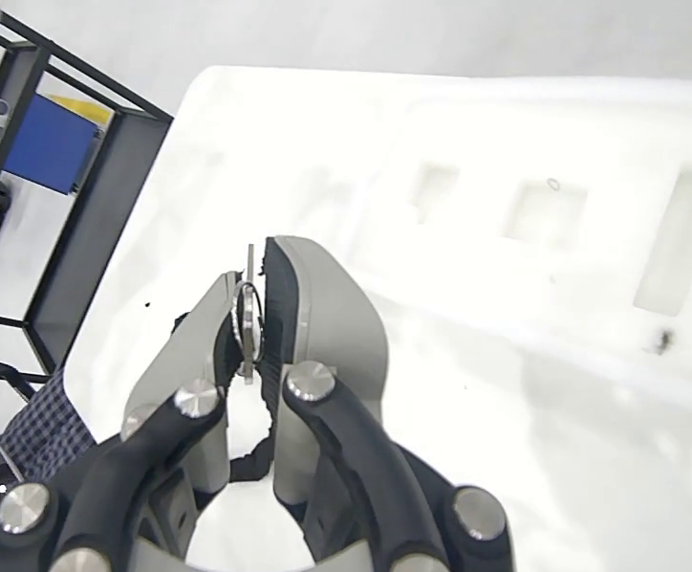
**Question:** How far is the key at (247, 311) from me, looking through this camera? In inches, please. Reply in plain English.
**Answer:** Its depth is about 4.2in.

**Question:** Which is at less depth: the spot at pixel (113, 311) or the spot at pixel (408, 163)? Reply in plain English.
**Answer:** The spot at pixel (408, 163) is in front.

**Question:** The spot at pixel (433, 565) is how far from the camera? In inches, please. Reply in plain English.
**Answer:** About 2.6in.

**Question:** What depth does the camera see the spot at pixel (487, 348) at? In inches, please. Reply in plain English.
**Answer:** I'd estimate 15.5in.

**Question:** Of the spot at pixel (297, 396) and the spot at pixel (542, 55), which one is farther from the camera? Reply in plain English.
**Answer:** the spot at pixel (542, 55)

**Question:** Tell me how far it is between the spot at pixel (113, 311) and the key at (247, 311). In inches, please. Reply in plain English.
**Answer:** 26.7in or so.

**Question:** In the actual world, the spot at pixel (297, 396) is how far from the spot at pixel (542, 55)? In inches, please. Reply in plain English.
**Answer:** 48.1in

